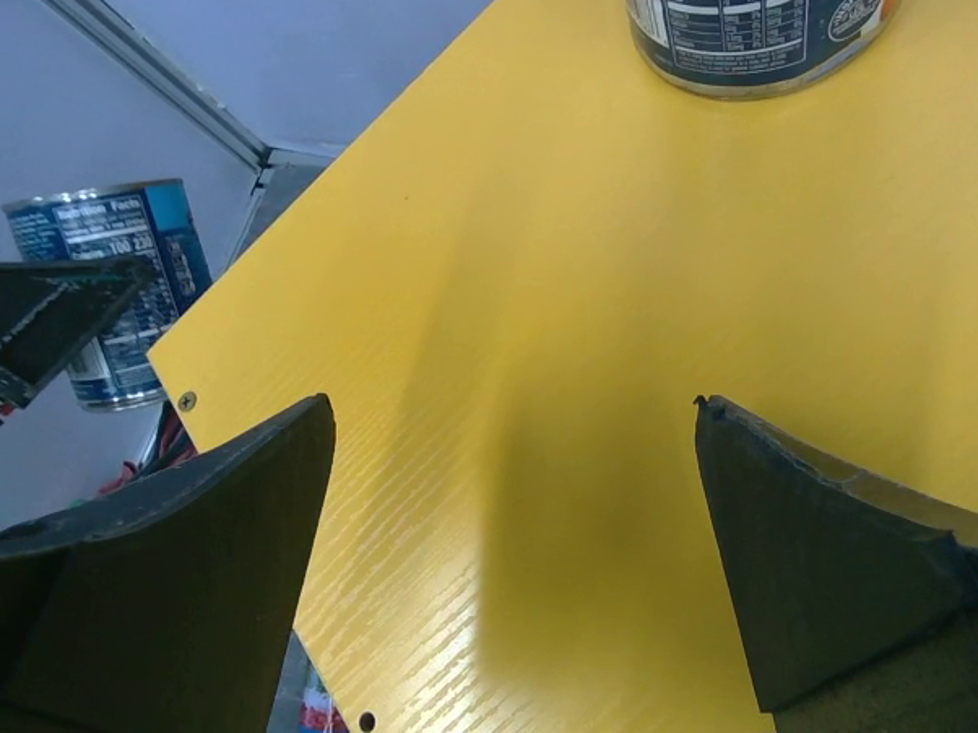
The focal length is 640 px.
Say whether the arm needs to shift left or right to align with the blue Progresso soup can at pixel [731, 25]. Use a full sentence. Relative to the end effector, the blue Progresso soup can at pixel [731, 25] falls on the right.
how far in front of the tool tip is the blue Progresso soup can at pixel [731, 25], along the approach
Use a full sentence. In the pointing direction, the distance still to close between the jaws and the blue Progresso soup can at pixel [731, 25] is 9.4 centimetres.
